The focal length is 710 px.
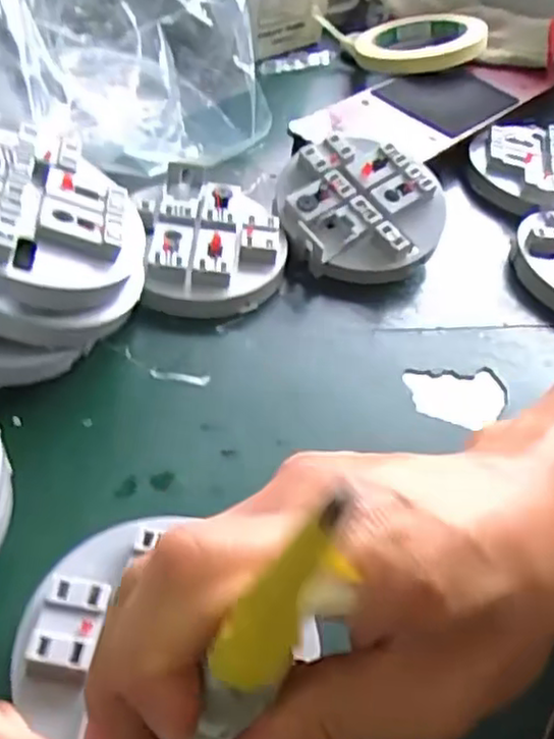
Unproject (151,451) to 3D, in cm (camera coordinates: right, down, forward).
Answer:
(-5.7, 3.7, 32.0)

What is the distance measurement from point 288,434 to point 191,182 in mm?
184

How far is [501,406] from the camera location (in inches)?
14.67

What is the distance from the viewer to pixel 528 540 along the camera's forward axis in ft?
0.622

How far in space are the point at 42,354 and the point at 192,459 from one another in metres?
0.082

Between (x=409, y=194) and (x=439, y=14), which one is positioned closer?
(x=409, y=194)

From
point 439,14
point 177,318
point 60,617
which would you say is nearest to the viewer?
point 60,617

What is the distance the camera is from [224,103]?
1.727 feet

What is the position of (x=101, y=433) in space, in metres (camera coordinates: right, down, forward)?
(-0.080, 0.029, 0.322)

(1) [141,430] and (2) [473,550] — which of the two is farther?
(1) [141,430]

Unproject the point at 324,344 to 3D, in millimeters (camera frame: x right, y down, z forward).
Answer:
(26, -14, 385)

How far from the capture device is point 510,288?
0.433 metres

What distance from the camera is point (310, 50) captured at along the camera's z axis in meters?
0.614

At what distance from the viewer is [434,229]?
0.425 metres

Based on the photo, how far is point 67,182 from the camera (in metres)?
0.335

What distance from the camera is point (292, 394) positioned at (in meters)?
0.357

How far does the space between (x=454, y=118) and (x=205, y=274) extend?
27.5 cm

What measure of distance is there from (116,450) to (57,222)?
0.104 m

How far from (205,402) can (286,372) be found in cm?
4.7

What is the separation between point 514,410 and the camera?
1.220ft

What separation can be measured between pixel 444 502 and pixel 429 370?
19.7 centimetres

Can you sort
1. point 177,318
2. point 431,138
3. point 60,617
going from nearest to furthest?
1. point 60,617
2. point 177,318
3. point 431,138

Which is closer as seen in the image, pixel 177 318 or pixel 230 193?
pixel 177 318
